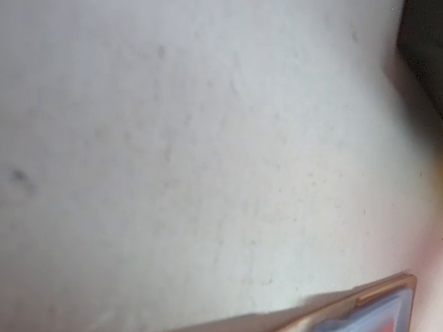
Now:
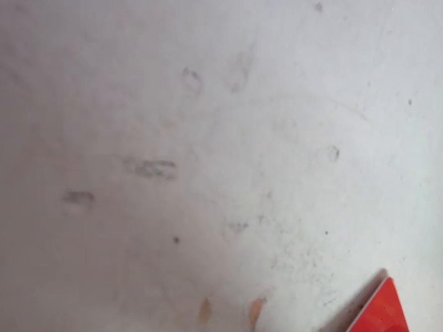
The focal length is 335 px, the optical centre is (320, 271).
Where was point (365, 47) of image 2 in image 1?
out of view
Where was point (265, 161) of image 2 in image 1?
out of view
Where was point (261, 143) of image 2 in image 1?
out of view
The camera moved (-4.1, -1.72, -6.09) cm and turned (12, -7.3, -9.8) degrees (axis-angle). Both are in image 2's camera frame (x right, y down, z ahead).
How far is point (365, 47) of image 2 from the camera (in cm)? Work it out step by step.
Same point in image 1: out of view, so can't triangulate
Depth by eye: about 7.9 cm
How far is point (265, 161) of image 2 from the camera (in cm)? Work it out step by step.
Same point in image 1: out of view, so can't triangulate
Depth by eye: about 6.8 cm
